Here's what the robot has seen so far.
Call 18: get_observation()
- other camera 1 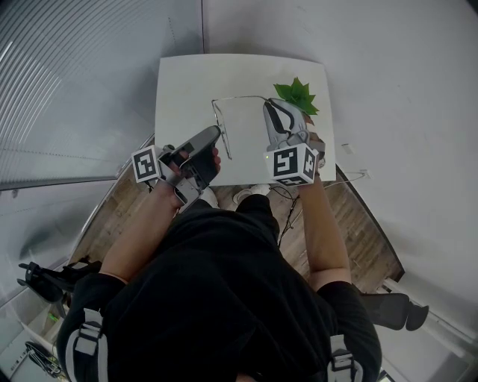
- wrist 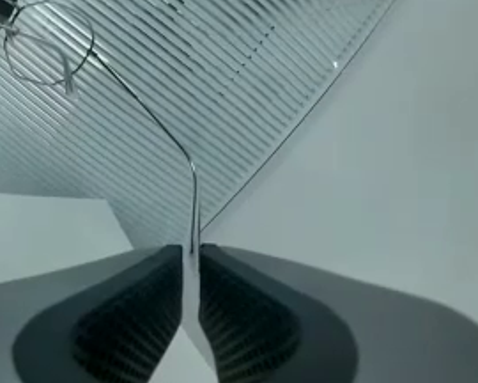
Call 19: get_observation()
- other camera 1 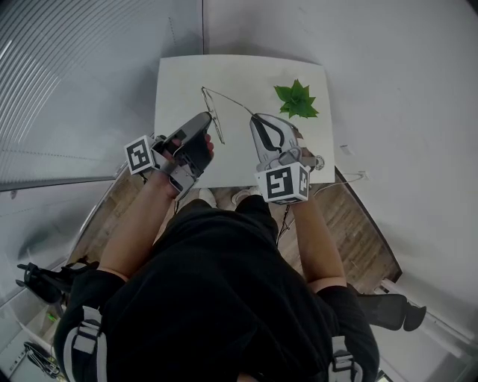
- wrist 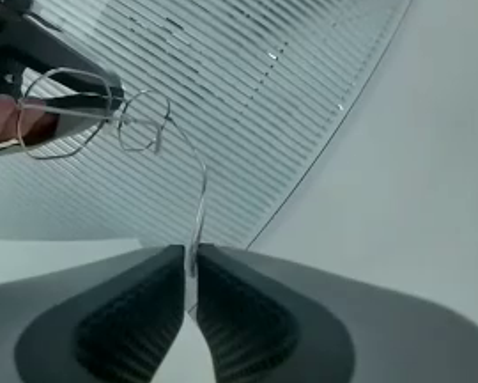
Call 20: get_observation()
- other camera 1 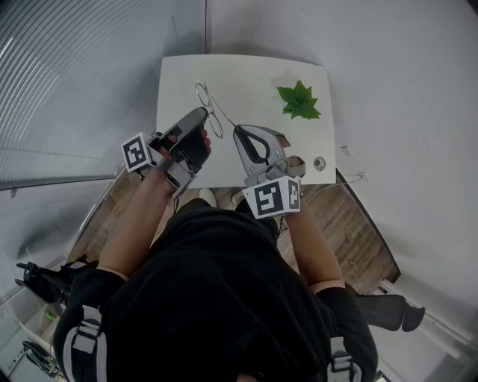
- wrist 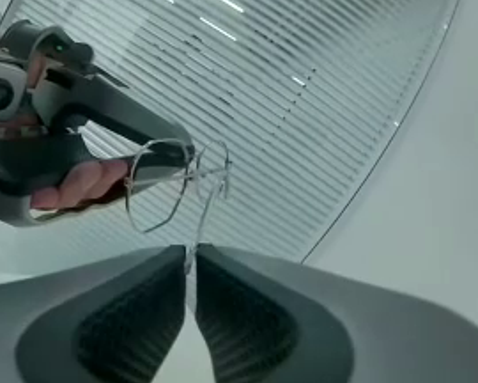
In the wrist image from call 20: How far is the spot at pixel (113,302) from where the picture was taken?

2.7 inches

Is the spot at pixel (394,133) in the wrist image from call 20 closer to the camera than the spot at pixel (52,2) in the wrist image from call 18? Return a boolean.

false

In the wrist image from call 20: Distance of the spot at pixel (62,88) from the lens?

5.4 inches

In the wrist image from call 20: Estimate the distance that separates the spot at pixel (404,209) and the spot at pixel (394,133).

7.1 inches

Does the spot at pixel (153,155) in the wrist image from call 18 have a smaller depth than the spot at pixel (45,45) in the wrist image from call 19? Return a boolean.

false

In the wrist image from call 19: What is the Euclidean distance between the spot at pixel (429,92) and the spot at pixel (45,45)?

29.8 inches

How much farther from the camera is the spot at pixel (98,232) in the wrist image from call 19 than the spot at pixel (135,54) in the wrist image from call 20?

5.8 inches

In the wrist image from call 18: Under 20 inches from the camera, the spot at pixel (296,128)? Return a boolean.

false

